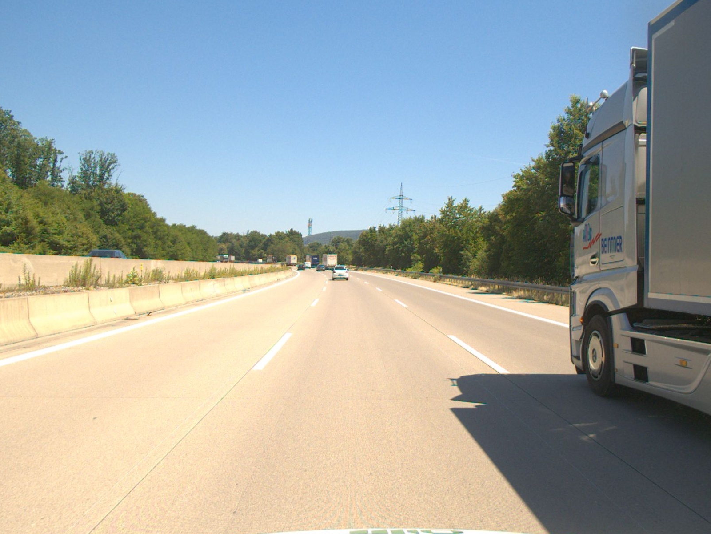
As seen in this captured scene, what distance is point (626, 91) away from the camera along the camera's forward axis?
8191 millimetres

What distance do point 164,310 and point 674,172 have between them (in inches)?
823

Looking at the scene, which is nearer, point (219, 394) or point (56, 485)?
point (56, 485)

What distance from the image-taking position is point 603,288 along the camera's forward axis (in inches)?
342

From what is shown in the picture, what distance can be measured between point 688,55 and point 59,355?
10624 mm

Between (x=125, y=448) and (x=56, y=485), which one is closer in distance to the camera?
(x=56, y=485)

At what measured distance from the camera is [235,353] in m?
12.9

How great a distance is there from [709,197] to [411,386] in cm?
454

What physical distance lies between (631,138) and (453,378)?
12.9ft

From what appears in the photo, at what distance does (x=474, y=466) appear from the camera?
18.4 ft

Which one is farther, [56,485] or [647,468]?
[647,468]

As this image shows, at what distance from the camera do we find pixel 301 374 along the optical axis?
10.5 meters

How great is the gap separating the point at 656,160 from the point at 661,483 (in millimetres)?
3378

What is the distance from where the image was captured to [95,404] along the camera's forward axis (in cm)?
812

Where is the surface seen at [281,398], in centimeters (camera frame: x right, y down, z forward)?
(-88, 148, 849)

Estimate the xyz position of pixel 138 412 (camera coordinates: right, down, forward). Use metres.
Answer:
(-2.31, 1.47, 7.69)

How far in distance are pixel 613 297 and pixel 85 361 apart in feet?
26.7

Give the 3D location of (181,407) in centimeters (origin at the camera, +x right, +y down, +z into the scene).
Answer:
(-191, 146, 791)

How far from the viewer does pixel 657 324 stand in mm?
7273

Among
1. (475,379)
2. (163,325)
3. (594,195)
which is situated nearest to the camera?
(594,195)

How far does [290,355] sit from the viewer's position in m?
12.7

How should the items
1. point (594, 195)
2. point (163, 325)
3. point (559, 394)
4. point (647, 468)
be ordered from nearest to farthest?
point (647, 468) → point (594, 195) → point (559, 394) → point (163, 325)

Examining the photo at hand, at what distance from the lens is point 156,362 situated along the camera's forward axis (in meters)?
11.7
